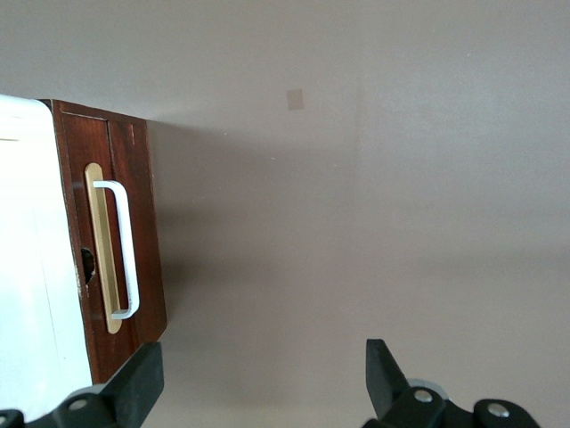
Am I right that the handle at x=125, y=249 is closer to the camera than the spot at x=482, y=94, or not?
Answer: yes
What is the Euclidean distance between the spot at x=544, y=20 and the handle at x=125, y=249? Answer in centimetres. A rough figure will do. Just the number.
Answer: 64
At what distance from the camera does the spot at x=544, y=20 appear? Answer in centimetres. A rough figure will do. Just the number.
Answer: 48
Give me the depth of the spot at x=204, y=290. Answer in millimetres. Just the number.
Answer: 583
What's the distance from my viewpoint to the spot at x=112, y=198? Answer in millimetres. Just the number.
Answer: 418
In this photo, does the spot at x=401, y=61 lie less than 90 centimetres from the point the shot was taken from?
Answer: yes
